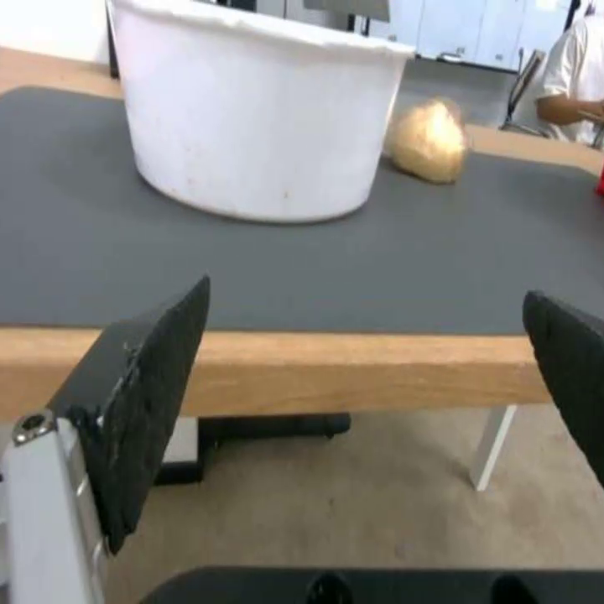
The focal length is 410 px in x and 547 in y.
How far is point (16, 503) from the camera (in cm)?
6.3
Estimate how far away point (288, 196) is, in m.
0.283
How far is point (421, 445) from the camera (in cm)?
131.1
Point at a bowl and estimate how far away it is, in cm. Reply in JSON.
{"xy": [258, 125], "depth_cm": 25.2}
